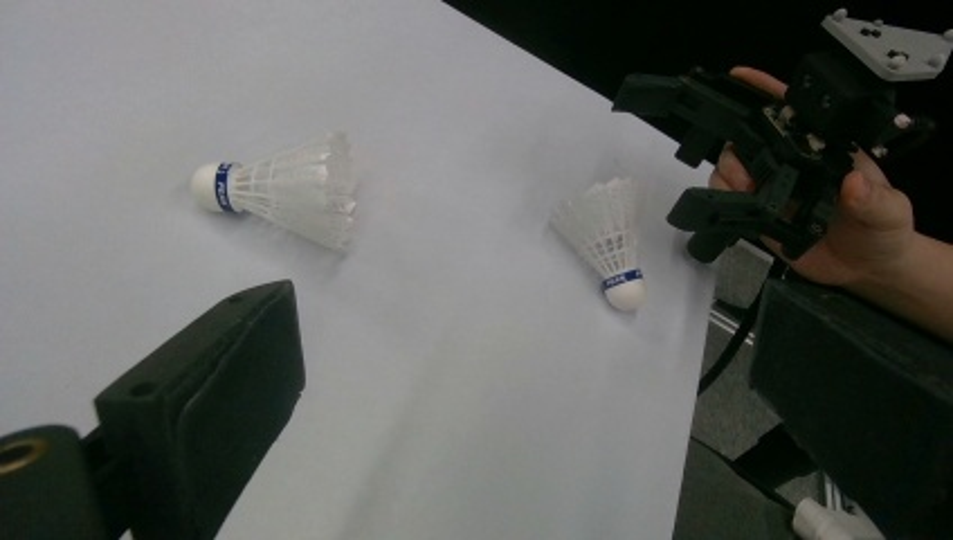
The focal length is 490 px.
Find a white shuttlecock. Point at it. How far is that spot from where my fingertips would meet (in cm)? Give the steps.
Where the fingertips would meet: at (519, 302), depth ≈ 11.4 cm
White shuttlecock: at (293, 187), depth ≈ 23.6 cm
Ahead = object depth − fingertip depth = 23.6 − 11.4 = 12.2 cm
Right of the fingertips ≈ -9.9 cm
Down from the fingertips ≈ -4.7 cm
Distance = √(ahead² + right² + down²) = √(12.2² + (-9.9)² + (-4.7)²) = 16.4 cm
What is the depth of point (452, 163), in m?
0.347
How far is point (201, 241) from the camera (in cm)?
25.0
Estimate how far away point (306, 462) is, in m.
0.211
